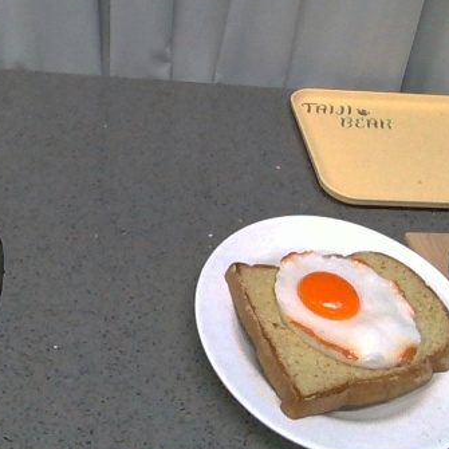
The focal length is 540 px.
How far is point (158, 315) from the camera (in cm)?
40.4
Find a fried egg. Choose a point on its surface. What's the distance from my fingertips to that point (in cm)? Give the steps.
Where the fingertips would meet: at (227, 244), depth ≈ 10.2 cm
Fried egg: at (349, 312), depth ≈ 33.9 cm
Ahead = object depth - fingertip depth = 33.9 - 10.2 = 23.7 cm
Right of the fingertips ≈ 10.2 cm
Down from the fingertips ≈ 8.7 cm
Distance = √(ahead² + right² + down²) = √(23.7² + 10.2² + 8.7²) = 27.2 cm
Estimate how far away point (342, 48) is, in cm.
70.2
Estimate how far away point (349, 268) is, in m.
0.37
